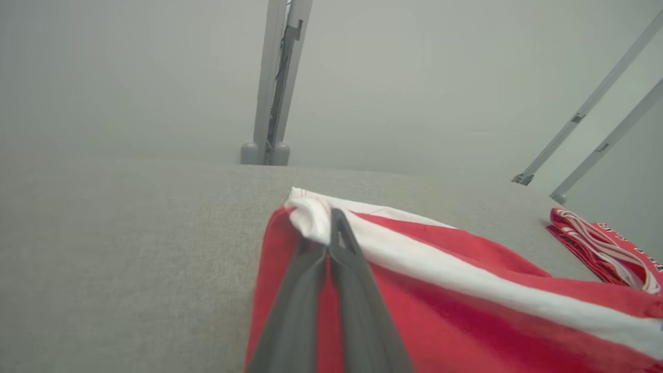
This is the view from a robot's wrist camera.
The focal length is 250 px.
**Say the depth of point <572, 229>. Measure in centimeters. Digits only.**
36.6

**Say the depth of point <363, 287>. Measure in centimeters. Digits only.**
6.8

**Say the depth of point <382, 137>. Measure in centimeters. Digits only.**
66.9

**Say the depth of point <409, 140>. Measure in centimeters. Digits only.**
70.1

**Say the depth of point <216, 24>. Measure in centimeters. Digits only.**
40.7

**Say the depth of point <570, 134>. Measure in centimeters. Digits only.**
86.0

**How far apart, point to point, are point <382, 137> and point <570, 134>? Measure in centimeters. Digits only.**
73.1

